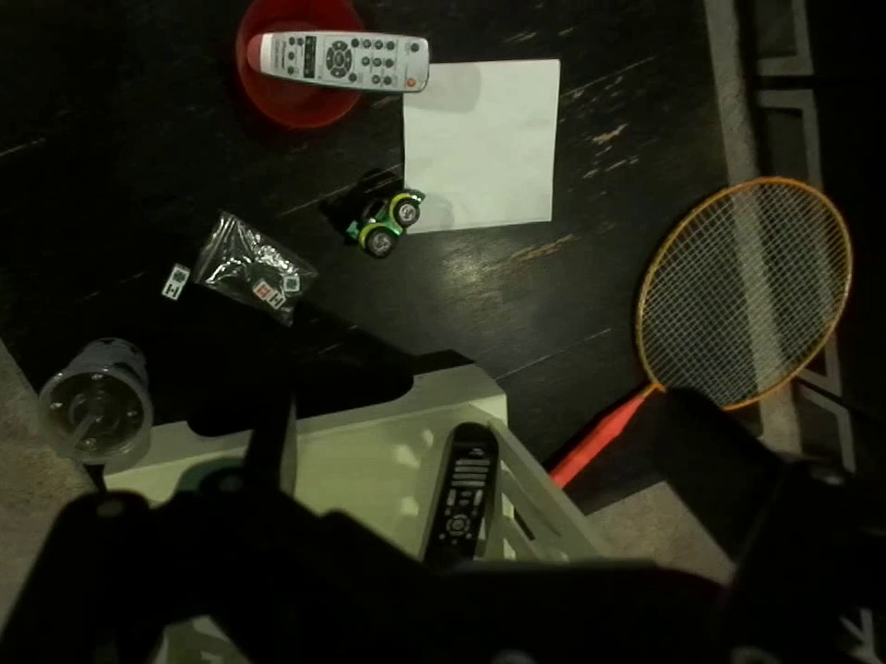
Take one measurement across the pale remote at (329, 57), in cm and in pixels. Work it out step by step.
Real size ≈ 16.6 cm
Edges: (248, 50), (429, 67)
Size in pixels = √((429 - 248)² + (67 - 50)²) = 182 px
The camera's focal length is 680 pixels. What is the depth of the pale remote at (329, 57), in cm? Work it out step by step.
Depth = focal length · real size / size in pixels = 680 · 16.6 / 182 = 62.0 cm
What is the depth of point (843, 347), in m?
1.16
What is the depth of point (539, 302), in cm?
79.1
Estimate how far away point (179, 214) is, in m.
0.67
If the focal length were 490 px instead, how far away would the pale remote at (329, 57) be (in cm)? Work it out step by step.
Depth = focal length · real size / size in pixels = 490 · 16.6 / 182 = 44.7 cm
